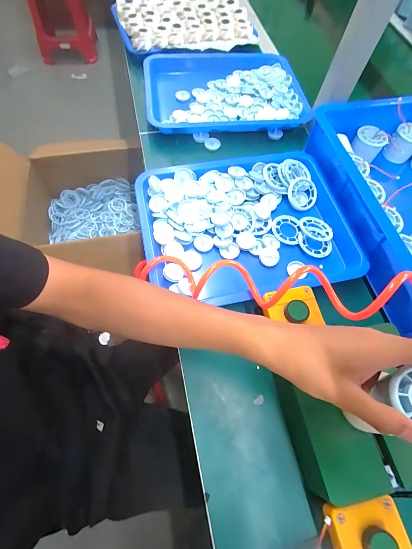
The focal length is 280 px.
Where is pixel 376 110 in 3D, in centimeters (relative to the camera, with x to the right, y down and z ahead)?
(31.0, -30.0, 50.9)

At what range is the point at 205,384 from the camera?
36.6cm

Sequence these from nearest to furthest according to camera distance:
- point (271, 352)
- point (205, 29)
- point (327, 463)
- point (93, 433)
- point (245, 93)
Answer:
point (271, 352), point (327, 463), point (93, 433), point (245, 93), point (205, 29)

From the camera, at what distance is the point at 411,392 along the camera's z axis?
0.749ft

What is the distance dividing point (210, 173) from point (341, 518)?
483mm

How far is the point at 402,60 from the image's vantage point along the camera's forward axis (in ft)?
2.885

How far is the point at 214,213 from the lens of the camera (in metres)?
0.449

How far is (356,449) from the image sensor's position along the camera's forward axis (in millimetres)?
289

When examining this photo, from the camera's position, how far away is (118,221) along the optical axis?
1.070m

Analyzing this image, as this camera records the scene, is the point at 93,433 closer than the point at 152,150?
Yes

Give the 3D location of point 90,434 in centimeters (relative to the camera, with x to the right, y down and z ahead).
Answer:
(-19.8, 27.6, 47.1)

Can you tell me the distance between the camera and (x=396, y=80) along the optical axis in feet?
2.975

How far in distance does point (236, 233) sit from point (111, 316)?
0.785ft

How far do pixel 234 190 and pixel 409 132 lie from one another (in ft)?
1.191

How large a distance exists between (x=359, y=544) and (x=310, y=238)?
0.373 metres

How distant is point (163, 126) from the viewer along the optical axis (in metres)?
0.533

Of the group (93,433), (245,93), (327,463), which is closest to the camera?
(327,463)

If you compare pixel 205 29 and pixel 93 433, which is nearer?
pixel 93 433

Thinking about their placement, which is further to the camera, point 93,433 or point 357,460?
point 93,433

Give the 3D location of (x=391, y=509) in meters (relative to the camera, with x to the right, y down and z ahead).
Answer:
(0.182, 0.231, 0.272)

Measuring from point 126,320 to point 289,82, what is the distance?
2.113ft

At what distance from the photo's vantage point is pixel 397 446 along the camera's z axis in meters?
0.301
